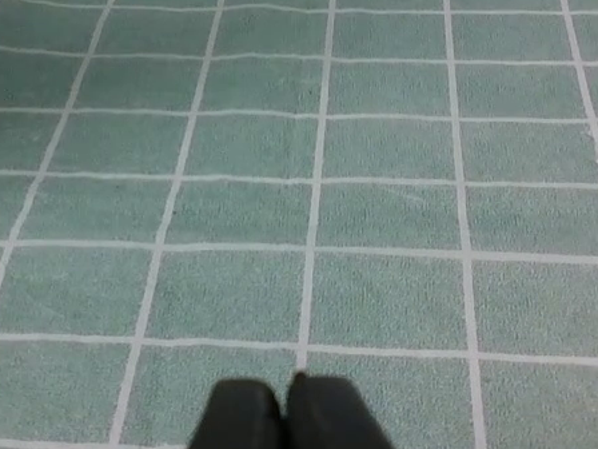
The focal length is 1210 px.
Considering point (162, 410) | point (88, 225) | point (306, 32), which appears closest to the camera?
point (162, 410)

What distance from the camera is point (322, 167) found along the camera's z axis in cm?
42.3

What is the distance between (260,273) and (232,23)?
166mm

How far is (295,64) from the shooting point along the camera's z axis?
1.575 ft

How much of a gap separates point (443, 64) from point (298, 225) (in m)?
0.12

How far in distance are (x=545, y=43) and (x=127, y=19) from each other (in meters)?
0.18

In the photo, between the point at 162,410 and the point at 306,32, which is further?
the point at 306,32

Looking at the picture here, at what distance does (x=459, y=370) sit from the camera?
0.34 metres

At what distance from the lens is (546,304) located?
1.192 feet

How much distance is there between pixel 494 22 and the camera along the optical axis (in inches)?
19.75

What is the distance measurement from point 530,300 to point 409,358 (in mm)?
45

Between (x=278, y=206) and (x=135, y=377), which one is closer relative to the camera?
(x=135, y=377)

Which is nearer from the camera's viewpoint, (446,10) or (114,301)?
(114,301)

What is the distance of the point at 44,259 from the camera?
38.7 centimetres

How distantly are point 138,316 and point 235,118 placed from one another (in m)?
0.11

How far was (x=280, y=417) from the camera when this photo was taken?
10.6 cm

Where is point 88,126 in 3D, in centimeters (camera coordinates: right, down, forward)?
(-7.9, -3.7, 44.9)

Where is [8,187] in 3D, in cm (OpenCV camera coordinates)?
(-10.2, -1.3, 42.0)

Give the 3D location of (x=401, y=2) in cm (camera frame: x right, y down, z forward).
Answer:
(4.4, -9.6, 51.8)

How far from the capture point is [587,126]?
0.44 metres

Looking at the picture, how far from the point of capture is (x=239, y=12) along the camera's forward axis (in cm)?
51.7

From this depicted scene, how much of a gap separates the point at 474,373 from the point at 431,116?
132mm

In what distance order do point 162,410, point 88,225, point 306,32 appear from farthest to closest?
point 306,32
point 88,225
point 162,410
